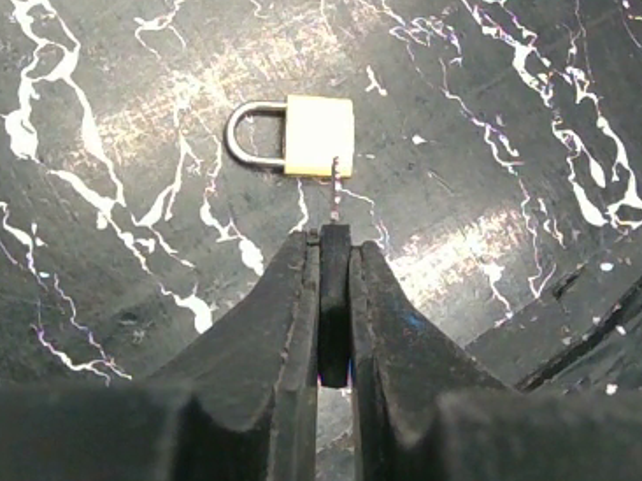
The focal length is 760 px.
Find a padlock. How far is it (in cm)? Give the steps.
Location: (320, 116)
Edge pixels: (225, 129), (353, 139)
Size in pixels = sqrt((353 - 225)^2 + (139 - 129)^2) = 128 px
Real size: about 5.8 cm
Distance from the camera = focal length * real size / size in pixels = 760 * 5.8 / 128 = 34.4 cm
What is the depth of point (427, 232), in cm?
36.3
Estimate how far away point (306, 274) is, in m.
0.120
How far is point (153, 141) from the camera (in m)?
0.335
